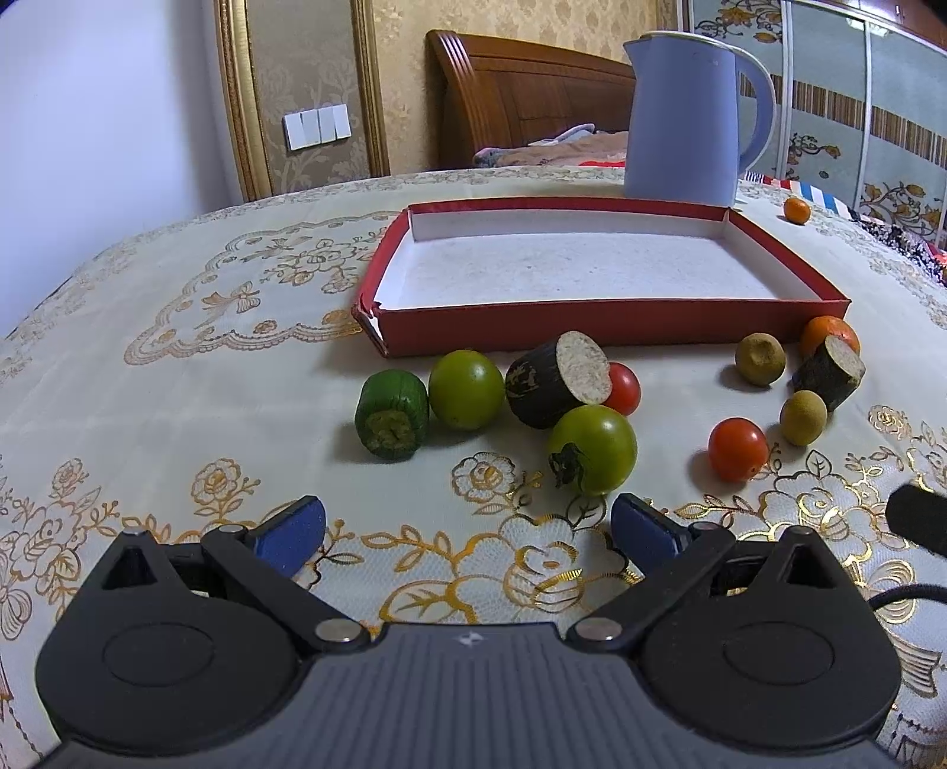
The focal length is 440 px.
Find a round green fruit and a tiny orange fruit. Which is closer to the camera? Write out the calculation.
Round green fruit: at (466, 389), depth ≈ 18.3 cm
Tiny orange fruit: at (796, 210), depth ≈ 46.2 cm
Comparison: 18.3 < 46.2
Answer: round green fruit
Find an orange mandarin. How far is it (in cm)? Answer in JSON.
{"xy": [827, 328], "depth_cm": 20.1}
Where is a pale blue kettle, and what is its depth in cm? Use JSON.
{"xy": [687, 116], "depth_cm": 38.7}
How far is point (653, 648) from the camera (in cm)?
5.3
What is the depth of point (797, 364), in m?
0.220
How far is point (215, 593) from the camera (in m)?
0.084
